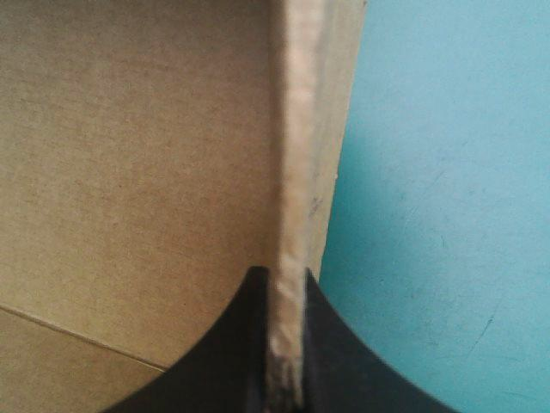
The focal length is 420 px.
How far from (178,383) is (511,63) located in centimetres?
29.4

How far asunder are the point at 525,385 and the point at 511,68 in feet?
0.659

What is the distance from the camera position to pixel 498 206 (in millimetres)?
275

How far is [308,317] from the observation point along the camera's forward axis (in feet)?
0.296

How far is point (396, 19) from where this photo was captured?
0.976ft

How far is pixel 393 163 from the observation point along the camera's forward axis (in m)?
0.291

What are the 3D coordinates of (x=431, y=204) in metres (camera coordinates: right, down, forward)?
(0.105, 0.012, 0.285)

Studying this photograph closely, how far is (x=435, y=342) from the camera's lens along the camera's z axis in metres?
0.277

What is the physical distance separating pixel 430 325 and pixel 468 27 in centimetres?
20.0

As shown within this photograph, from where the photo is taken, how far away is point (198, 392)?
0.208 ft

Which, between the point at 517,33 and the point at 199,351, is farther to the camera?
the point at 517,33

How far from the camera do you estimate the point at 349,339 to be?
0.271 feet

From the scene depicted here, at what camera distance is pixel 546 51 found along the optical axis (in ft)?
0.902

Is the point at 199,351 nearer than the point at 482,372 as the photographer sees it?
Yes

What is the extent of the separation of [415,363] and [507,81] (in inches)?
7.61

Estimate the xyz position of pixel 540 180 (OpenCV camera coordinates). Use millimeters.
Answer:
(168, -4, 271)
